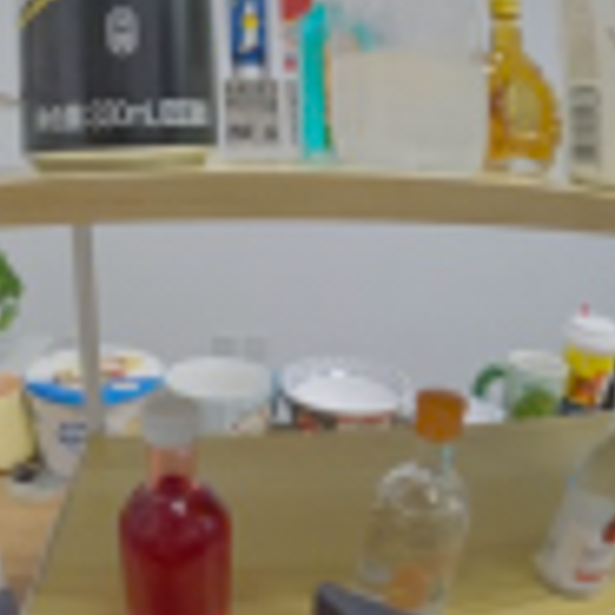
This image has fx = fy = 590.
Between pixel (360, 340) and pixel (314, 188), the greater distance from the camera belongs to pixel (360, 340).
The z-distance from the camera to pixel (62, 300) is 1911 mm.
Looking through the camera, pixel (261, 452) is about 336 mm away.
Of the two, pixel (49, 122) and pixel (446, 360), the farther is pixel (446, 360).
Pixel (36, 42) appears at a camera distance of 123 mm.
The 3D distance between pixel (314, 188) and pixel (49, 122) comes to 67 mm.
